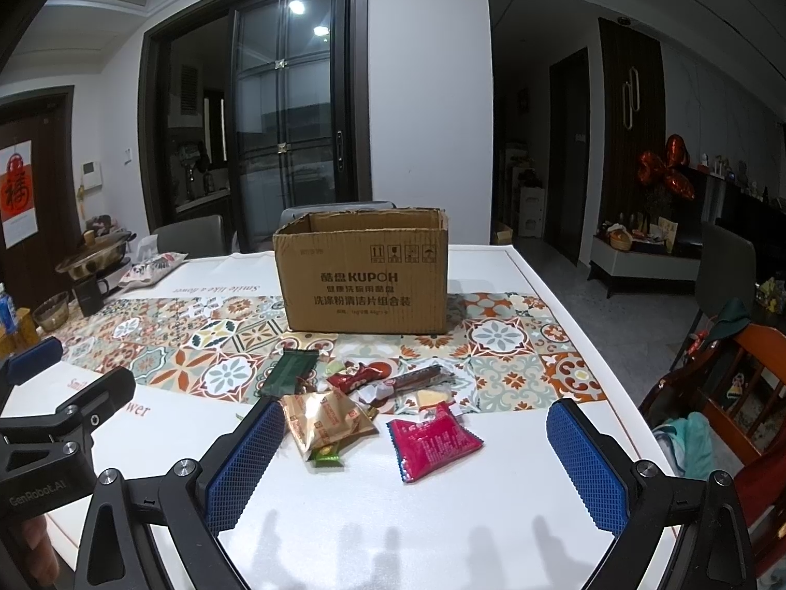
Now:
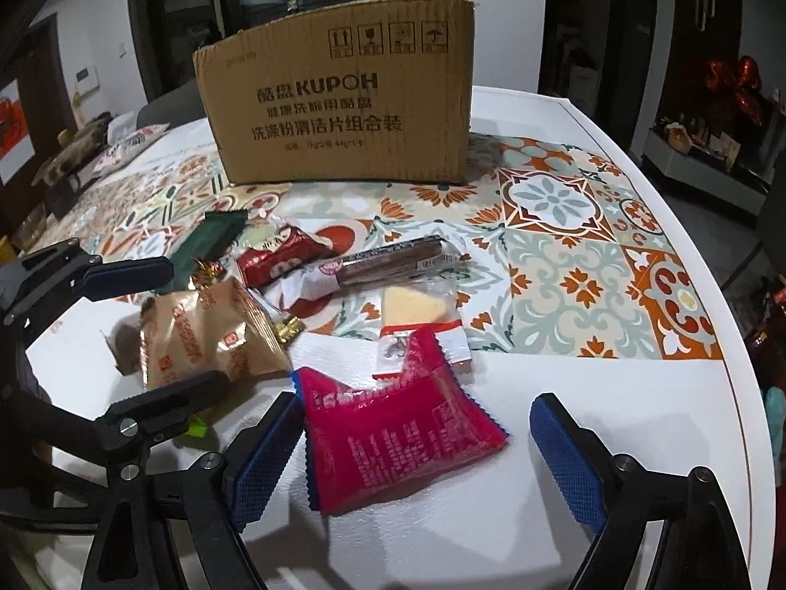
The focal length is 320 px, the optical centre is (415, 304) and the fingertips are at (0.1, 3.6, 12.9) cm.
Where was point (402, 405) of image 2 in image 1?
[441, 426]
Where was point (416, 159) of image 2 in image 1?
[418, 321]
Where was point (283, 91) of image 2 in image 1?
[339, 277]
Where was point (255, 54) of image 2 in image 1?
[322, 250]
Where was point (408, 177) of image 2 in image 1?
[413, 331]
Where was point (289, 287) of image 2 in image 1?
[365, 393]
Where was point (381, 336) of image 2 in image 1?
[420, 411]
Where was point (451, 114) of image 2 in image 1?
[438, 296]
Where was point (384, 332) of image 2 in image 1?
[421, 409]
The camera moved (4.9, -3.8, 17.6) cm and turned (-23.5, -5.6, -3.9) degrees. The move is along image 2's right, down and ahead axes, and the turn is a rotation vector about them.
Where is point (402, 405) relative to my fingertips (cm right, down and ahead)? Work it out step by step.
Match in image 1: (441, 426)
Lens distortion: too large to triangulate
Depth ≈ 10.0 cm
Right of the camera = (x - centre x) · depth / focal length = (402 - 415) · 10.0 / 320 = -0.4 cm
Down from the camera = (y - centre y) · depth / focal length = (405 - 304) · 10.0 / 320 = 3.2 cm
Offset = (right, down, depth) - fingertips = (-0.4, 3.2, 10.0) - (0.1, 3.6, 12.9) = (-0.5, -0.4, -2.9) cm
If I closed now, would that point be between the fingertips? maybe
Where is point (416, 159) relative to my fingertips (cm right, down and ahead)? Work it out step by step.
Match in image 1: (418, 321)
Lens distortion: small
Corrected for the turn = (418, 321) rotated by (23.5, 5.6, 3.9) degrees = (455, 186)
Parallax in x = 455 - 416 = 39 px
Pixels from centre = 455 - 415 = 40 px
Depth = (focal length · move right - pixels from centre · move ahead) / parallax = (320 · 4.9 - 40 · 17.6) / 39 = (1568 - 704) / 39 = 864 / 39 = 22.2 cm
Right of the camera ≈ 0.0 cm
Down from the camera ≈ -10.8 cm
Offset = (right, down, depth) - fingertips = (0.0, -10.8, 22.2) - (0.1, 3.6, 12.9) = (-0.1, -14.4, 9.3) cm
If I closed now, would that point be between the fingertips? no
